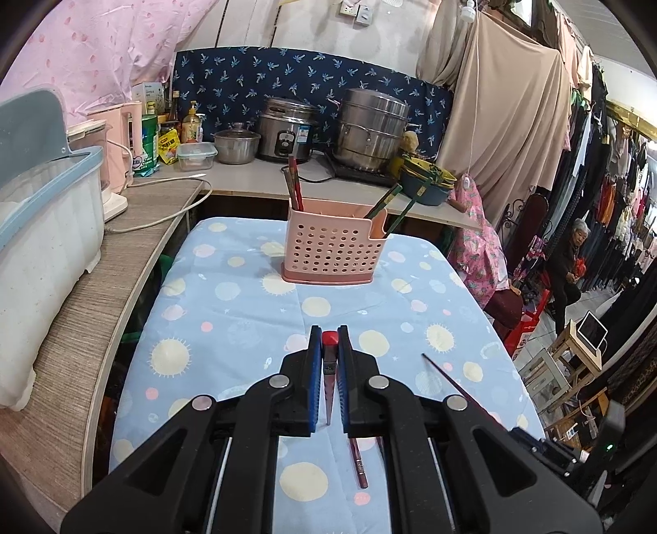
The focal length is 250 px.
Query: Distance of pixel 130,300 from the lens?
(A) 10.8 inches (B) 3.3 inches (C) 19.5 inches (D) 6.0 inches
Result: (A)
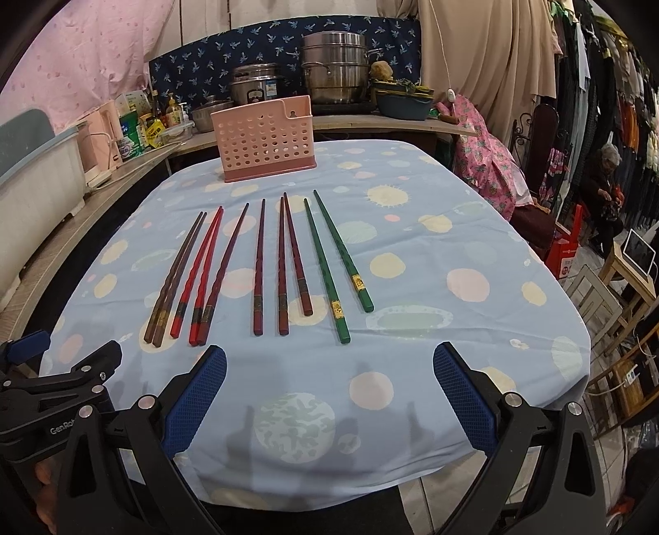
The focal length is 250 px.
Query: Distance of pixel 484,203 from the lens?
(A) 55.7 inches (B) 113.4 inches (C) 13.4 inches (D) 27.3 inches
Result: (C)
